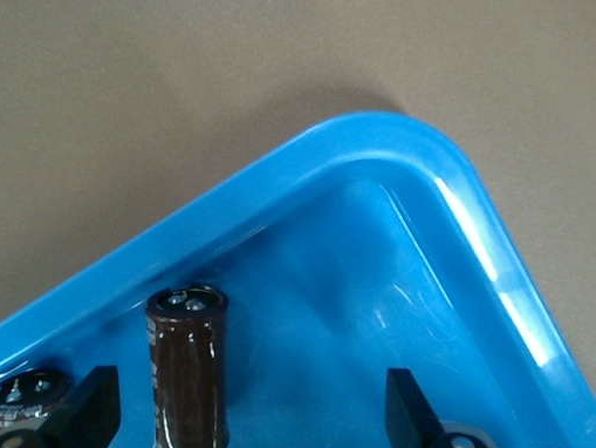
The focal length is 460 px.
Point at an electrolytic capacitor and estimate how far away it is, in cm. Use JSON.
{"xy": [185, 318], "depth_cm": 15.1}
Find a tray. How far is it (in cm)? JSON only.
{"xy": [360, 251], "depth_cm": 17.1}
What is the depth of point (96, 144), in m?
0.168
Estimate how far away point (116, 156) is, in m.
0.169
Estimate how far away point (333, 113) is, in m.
0.161
